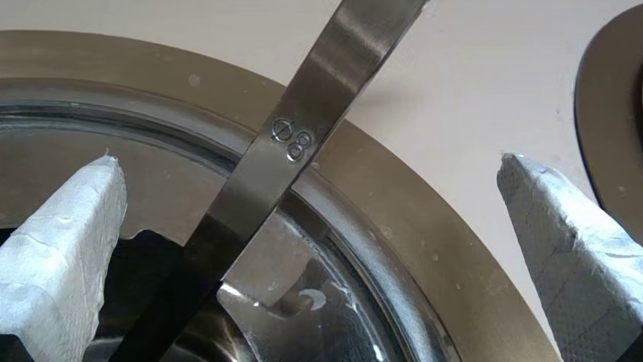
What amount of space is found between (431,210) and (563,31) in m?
0.155

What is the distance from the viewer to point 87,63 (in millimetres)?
175

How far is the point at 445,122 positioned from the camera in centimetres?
21.0

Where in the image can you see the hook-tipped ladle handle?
(315,110)

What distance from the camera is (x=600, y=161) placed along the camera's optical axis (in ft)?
0.680

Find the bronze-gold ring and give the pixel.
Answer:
(428, 238)

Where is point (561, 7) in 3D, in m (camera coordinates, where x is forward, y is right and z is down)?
(0.277, 0.127, -0.092)

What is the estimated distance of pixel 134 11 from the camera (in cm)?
21.5

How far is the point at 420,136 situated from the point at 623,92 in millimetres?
105

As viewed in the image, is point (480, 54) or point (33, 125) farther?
point (480, 54)

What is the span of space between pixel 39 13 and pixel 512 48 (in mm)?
219

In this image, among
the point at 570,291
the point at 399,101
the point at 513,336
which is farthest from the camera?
the point at 399,101

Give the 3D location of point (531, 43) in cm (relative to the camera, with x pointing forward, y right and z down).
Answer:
(25.3, 10.2, -6.7)

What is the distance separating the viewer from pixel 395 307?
0.140 metres

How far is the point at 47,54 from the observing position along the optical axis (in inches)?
6.81

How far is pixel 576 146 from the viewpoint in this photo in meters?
0.213

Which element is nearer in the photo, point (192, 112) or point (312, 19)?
point (192, 112)

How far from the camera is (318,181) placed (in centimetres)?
16.0

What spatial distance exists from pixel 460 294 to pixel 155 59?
0.450ft
